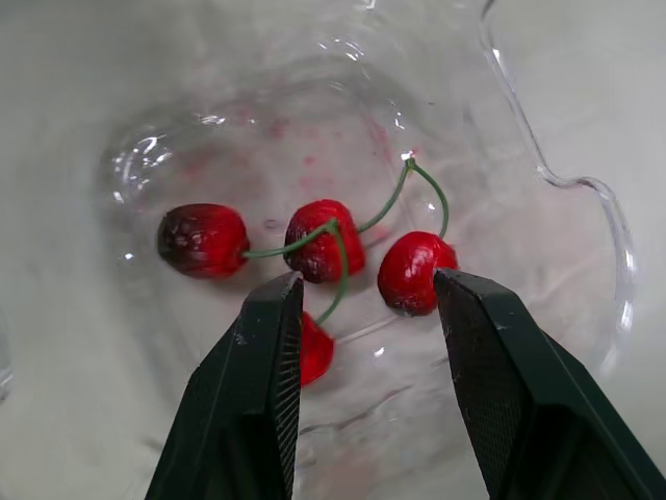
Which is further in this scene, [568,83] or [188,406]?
[568,83]

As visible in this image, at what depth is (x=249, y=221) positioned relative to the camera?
6.62 inches

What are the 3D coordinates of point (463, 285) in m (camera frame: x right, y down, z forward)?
(0.027, 0.007, 0.084)

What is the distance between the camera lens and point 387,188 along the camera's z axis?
0.568 feet

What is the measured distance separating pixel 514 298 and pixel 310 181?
0.369 ft

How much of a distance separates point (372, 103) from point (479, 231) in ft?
0.234

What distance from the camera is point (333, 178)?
0.566 feet

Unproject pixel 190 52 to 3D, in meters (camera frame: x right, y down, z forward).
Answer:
(-0.059, -0.082, 0.169)

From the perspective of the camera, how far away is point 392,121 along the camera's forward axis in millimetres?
175

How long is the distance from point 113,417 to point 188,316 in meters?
0.048

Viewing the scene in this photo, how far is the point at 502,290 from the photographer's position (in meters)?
0.078

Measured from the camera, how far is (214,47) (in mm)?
170

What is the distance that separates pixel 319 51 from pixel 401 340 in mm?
126

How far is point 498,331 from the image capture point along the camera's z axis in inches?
2.65

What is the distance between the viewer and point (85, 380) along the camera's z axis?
0.158 meters

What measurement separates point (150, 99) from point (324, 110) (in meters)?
0.072

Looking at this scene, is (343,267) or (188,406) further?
(343,267)

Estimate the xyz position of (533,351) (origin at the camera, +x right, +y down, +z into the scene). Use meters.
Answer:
(0.032, 0.016, 0.064)

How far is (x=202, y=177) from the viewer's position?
0.552ft

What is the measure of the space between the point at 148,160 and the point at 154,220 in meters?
0.025
